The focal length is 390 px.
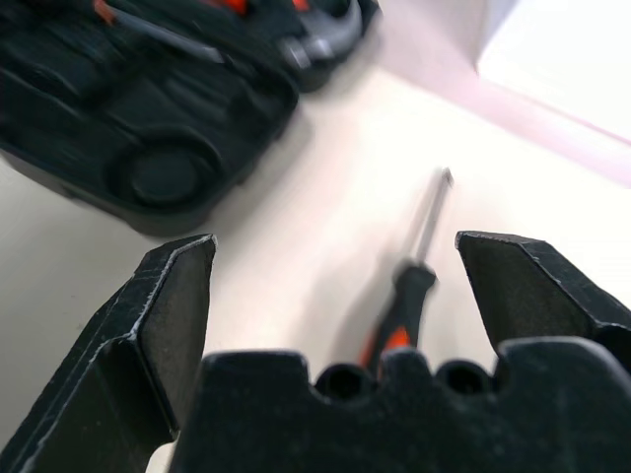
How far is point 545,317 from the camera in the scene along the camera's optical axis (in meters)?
0.068

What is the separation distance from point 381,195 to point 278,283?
94 millimetres

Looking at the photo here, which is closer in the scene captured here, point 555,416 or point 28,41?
point 555,416

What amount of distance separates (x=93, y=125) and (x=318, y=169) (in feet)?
0.429

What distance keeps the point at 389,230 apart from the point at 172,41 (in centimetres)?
18.1

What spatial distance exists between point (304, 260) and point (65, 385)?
168mm

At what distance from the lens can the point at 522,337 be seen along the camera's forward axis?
0.076 m

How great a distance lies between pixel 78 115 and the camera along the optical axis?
8.20 inches

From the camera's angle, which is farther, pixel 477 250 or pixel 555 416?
pixel 477 250

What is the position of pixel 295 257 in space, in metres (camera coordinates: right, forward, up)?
(-0.009, 0.216, -0.012)

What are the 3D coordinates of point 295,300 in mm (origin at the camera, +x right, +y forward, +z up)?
(-8, 204, -34)

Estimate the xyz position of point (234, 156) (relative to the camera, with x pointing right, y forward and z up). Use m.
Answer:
(-0.042, 0.213, 0.043)

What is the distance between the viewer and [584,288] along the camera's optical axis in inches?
2.49

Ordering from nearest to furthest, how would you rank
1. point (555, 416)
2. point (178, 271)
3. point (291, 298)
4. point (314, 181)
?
point (555, 416) → point (178, 271) → point (291, 298) → point (314, 181)

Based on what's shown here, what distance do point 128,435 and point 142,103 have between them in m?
0.202

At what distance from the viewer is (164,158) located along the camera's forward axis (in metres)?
0.205

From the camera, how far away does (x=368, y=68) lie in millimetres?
323

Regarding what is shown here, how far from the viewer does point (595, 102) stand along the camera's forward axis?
0.340 metres

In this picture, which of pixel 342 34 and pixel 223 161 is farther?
pixel 342 34

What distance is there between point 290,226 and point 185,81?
10.9 cm

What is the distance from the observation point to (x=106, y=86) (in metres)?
0.220

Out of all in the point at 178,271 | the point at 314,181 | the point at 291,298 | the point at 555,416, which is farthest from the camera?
the point at 314,181

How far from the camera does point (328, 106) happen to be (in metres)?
0.284
